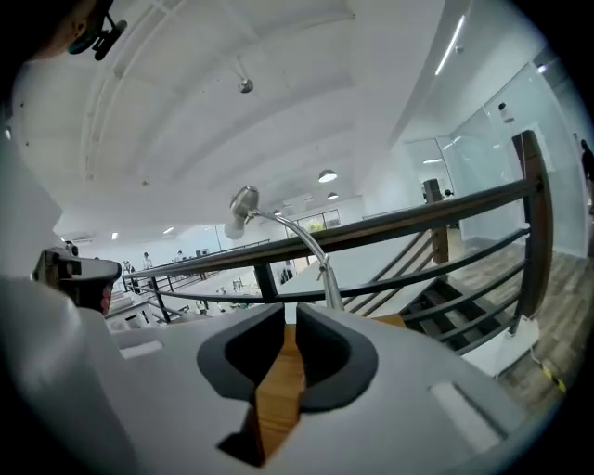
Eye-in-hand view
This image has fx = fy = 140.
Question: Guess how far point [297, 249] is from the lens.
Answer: 1.5 feet.

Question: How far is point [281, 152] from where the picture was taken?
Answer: 12.9 feet.

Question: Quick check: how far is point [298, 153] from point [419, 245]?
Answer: 13.4 feet.

